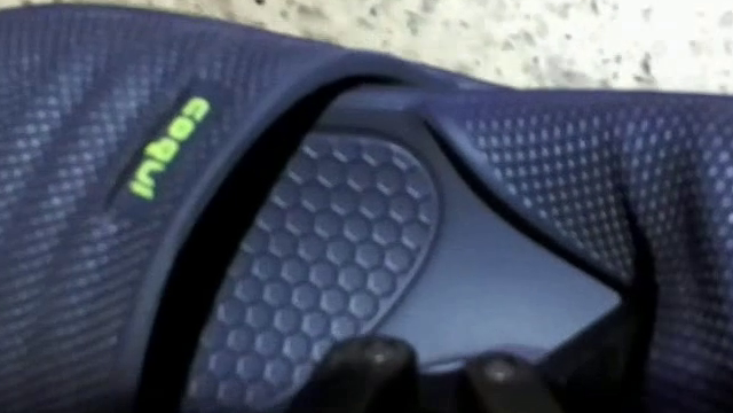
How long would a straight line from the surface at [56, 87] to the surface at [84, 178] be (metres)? 0.020 m
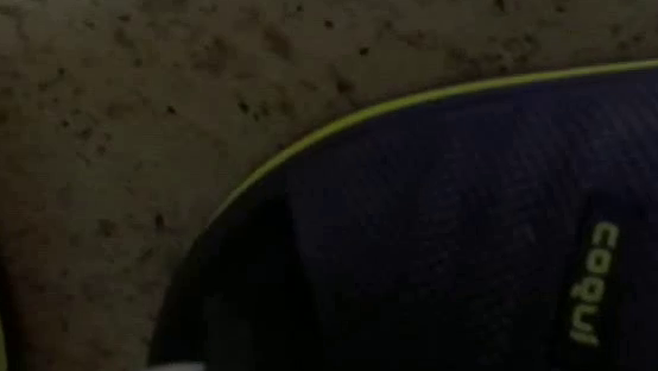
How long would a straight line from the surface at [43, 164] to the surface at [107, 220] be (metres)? 0.023 m
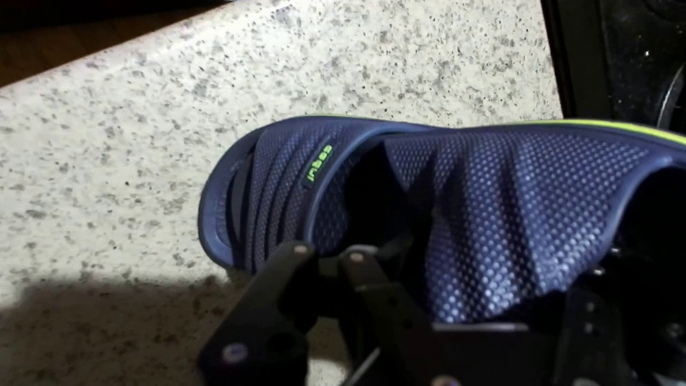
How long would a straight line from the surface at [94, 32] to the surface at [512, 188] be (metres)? 1.058 m
